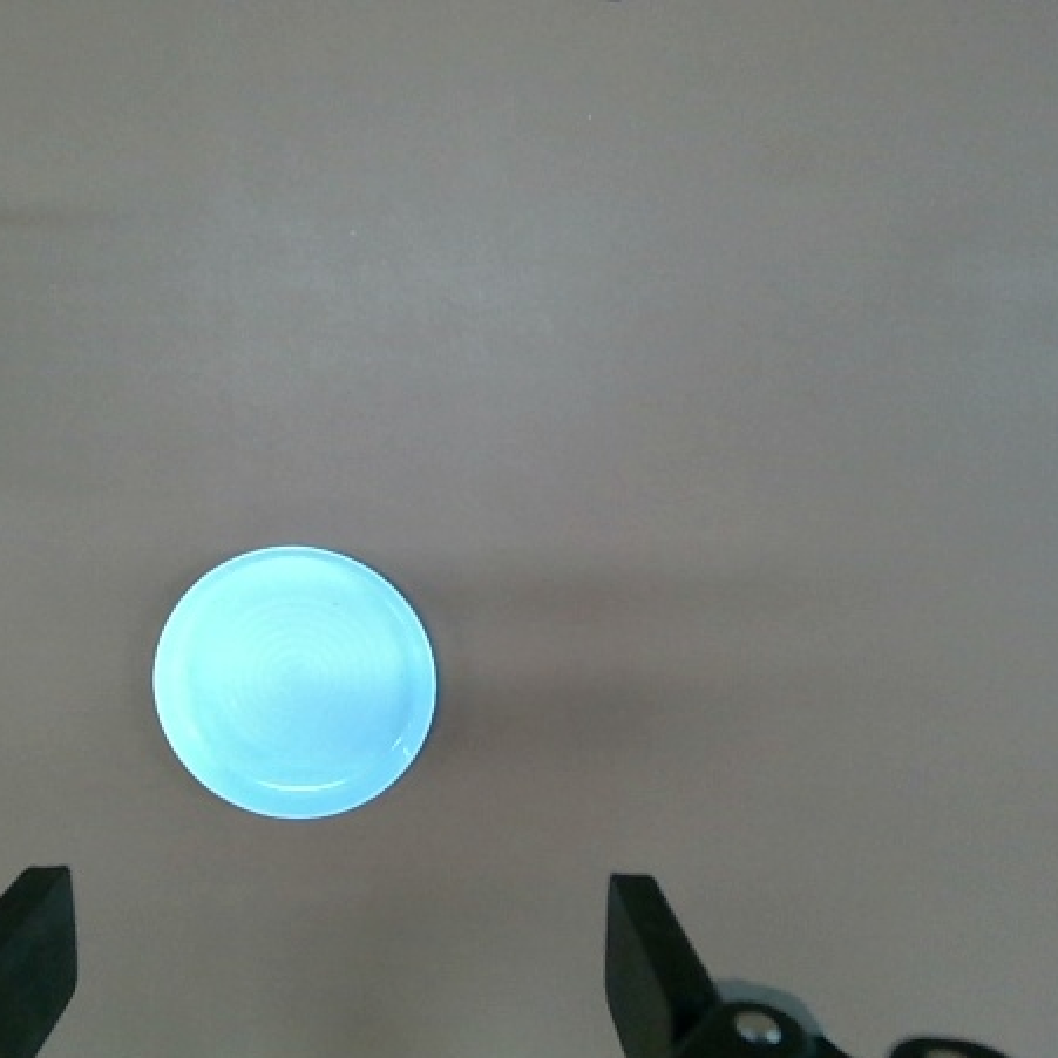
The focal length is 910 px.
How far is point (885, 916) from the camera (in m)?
0.636
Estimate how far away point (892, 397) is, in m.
0.580
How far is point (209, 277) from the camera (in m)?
0.575
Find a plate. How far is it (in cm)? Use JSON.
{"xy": [292, 658], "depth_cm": 61.2}
